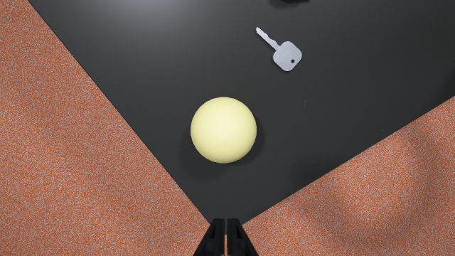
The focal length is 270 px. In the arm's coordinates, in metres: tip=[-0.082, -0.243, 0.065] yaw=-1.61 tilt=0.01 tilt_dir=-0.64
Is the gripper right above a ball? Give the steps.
Ball: at (223, 130)
Going straight down, the gripper lands at: (224, 135)
Offset right in the image ≈ -0.001 m
Offset up in the image ≈ 0.004 m
Image right, in the arm's axes = (cos(yaw), sin(yaw)) = (cos(-1.61), sin(-1.61)) = (-0.039, -0.999)
Image up, in the arm's axes = (-sin(yaw), cos(yaw)) = (0.999, -0.039)
Move = offset right × image right + offset up × image up = -0.001 × (-0.039, -0.999) + 0.004 × (0.999, -0.039) = (0.004, 0.001) m
Goal = tip + move = (-0.082, -0.243) + (0.004, 0.001) = (-0.078, -0.242) m
Length of the move = √(0.004² + 0.001²) = 0.004 m
Lined up (within 0.02 m)? 0.004 < 0.02, so yes
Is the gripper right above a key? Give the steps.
Key: at (283, 52)
Going straight down, the gripper lands at: (224, 135)
Offset right in the image ≈ 0.062 m
Offset up in the image ≈ 0.072 m
Image right, in the arm's axes = (cos(yaw), sin(yaw)) = (cos(-1.61), sin(-1.61)) = (-0.039, -0.999)
Image up, in the arm's axes = (-sin(yaw), cos(yaw)) = (0.999, -0.039)
Move = offset right × image right + offset up × image up = 0.062 × (-0.039, -0.999) + 0.072 × (0.999, -0.039) = (0.070, -0.065) m
Goal = tip + move = (-0.082, -0.243) + (0.070, -0.065) = (-0.012, -0.308) m
Length of the move = √(0.070² + (-0.065)²) = 0.096 m
Lined up (within 0.02 m)? 0.096 ≥ 0.02, so no
